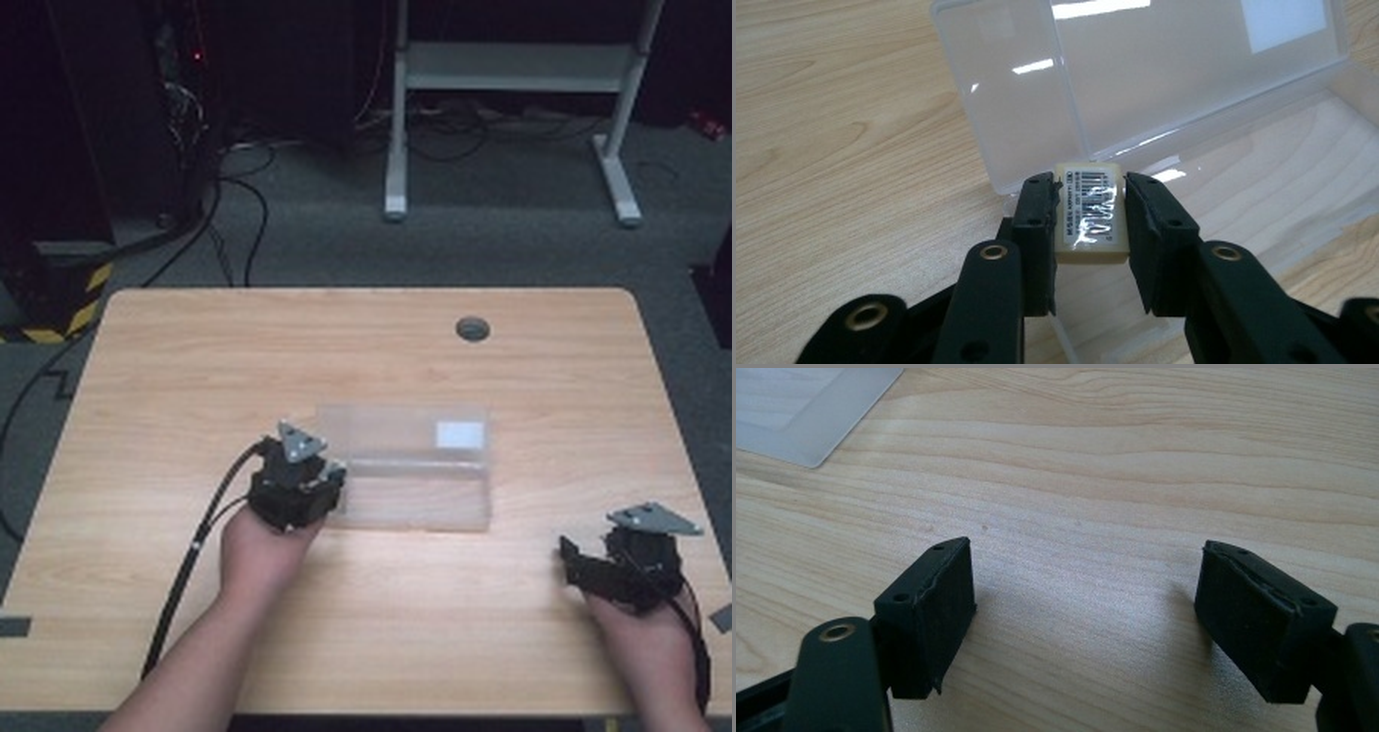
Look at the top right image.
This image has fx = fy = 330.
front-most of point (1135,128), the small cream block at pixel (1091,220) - the small cream block at pixel (1091,220)
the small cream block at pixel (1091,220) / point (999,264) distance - 4 centimeters
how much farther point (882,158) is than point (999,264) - 10 centimeters
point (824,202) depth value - 15 centimeters
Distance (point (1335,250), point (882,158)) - 22 centimeters
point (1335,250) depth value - 15 centimeters
